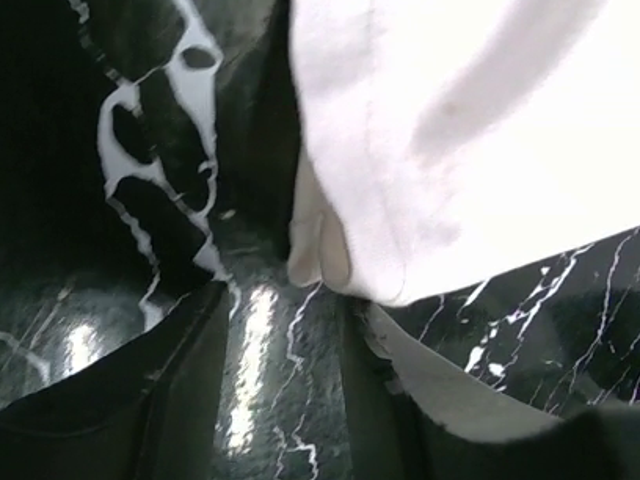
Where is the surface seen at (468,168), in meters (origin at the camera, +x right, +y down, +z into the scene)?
(0.036, -0.018, 0.153)

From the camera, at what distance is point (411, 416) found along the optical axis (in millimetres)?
78

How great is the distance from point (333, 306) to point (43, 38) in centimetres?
10.6

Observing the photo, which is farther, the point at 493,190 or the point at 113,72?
the point at 493,190

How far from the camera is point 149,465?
0.08m

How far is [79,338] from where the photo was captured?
0.14 metres

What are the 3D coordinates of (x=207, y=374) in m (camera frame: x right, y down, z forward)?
(-0.025, 0.030, 0.135)

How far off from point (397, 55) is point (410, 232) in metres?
0.04

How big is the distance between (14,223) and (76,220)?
0.46 inches

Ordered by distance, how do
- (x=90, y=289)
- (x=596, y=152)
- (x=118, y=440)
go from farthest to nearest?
(x=596, y=152)
(x=90, y=289)
(x=118, y=440)

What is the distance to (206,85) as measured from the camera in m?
0.12

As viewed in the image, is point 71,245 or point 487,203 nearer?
point 71,245

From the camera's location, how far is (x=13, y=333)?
0.417 ft

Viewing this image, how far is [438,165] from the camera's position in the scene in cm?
14.8

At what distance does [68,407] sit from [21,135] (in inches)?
2.21

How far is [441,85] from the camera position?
14.3 centimetres

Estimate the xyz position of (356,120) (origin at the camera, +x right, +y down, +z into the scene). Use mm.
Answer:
(8, -26, 133)

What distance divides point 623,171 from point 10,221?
0.596 ft

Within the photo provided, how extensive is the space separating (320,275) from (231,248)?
2.6cm

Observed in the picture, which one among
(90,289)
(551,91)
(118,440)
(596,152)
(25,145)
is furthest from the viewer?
(596,152)

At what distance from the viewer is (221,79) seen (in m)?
0.12

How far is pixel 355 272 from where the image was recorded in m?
0.14

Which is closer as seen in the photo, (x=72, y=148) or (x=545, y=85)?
(x=72, y=148)
